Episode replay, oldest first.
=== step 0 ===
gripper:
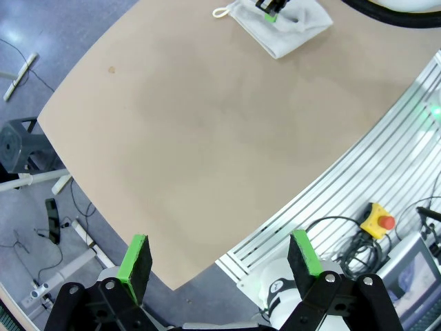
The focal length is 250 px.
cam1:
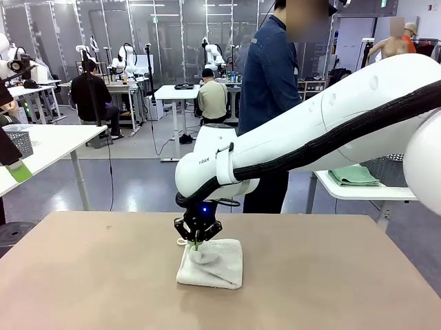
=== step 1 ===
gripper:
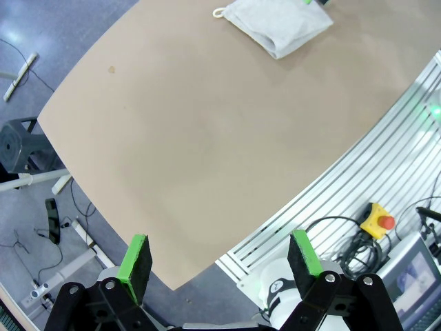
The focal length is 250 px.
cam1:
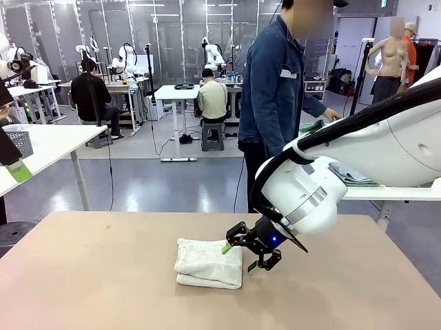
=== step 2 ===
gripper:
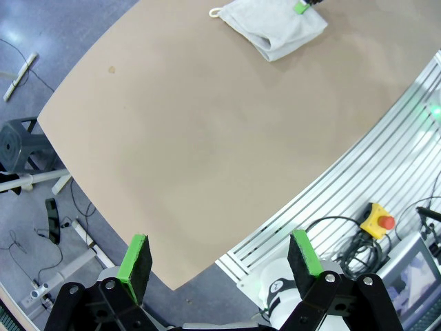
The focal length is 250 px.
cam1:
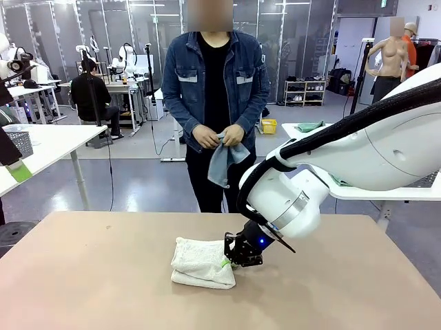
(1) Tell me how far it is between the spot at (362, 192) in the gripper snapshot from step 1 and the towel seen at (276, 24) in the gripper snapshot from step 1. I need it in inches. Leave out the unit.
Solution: 19.8
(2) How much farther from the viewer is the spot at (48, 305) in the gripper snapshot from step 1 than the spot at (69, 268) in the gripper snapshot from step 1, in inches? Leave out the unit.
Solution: 19.0
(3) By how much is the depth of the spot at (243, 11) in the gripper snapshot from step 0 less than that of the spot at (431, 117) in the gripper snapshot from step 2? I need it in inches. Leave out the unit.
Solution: 4.0
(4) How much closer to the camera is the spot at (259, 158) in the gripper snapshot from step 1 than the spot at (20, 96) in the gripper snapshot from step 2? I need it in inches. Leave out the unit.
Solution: 38.3
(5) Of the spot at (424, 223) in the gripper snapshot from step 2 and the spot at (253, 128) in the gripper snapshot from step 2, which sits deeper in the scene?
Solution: spot at (424, 223) in the gripper snapshot from step 2
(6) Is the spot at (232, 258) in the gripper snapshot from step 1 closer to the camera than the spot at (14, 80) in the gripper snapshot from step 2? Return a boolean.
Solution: True
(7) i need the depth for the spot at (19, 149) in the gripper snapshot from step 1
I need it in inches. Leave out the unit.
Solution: 43.2
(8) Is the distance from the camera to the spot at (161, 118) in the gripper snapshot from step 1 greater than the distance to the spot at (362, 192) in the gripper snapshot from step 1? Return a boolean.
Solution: False
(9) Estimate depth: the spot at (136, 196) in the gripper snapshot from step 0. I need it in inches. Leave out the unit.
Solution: 21.6
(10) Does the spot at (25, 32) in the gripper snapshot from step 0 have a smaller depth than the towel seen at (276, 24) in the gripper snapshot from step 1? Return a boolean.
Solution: False
